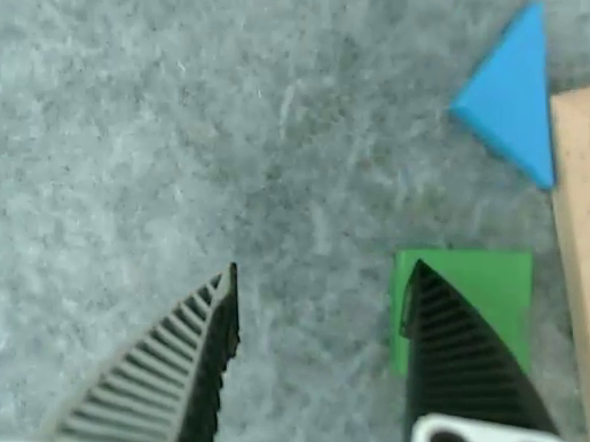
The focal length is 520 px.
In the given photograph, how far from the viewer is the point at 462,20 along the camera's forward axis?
13.7 cm

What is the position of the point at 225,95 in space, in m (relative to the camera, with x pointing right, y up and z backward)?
(-0.018, 0.032, -0.133)

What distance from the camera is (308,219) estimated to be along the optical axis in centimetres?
13.8

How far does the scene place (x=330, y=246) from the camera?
13.9cm

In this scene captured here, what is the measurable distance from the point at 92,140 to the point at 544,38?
0.122 m

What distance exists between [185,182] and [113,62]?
0.036 metres

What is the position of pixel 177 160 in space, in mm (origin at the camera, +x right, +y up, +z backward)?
(-30, 16, -133)

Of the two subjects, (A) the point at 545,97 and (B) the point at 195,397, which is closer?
(B) the point at 195,397

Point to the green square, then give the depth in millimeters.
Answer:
(498, 283), 136 millimeters

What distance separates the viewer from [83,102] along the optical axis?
134mm

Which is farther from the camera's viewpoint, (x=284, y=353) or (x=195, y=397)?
(x=284, y=353)

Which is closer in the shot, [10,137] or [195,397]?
[195,397]

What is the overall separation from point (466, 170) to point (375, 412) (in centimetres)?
7.0

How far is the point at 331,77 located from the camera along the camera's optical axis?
135 mm

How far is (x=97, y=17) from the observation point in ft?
0.434

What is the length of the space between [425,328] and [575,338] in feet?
0.230

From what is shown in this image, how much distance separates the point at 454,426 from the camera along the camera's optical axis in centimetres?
7.7

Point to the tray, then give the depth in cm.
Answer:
(580,283), 14.0 cm

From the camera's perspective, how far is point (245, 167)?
0.135 metres
